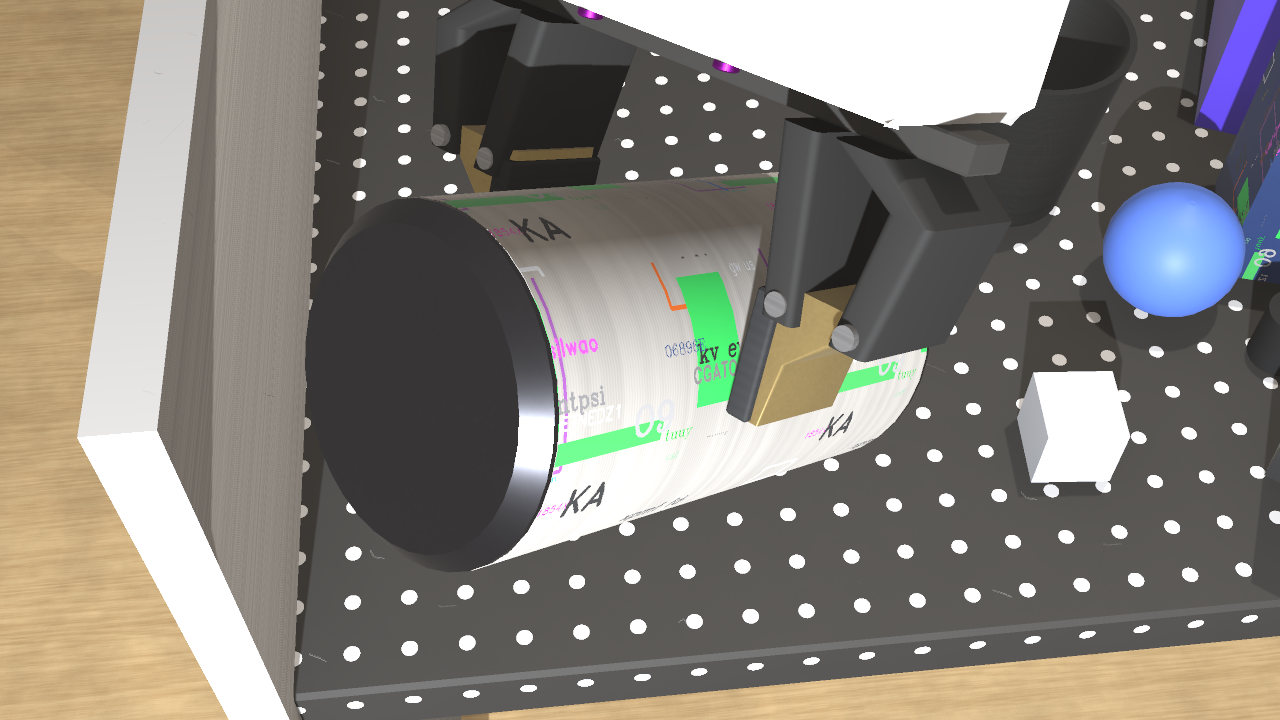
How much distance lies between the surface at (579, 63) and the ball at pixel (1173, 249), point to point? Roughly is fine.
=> 0.37 metres
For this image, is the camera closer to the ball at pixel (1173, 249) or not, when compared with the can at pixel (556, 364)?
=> no
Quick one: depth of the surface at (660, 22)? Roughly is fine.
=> 0.26 metres
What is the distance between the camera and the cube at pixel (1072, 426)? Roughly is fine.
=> 0.56 metres
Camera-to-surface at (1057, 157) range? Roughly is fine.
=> 0.63 metres
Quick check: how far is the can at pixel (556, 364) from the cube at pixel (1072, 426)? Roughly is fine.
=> 0.37 metres
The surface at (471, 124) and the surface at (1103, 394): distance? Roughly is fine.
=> 0.34 metres
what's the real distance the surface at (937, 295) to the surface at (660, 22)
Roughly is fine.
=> 0.07 metres
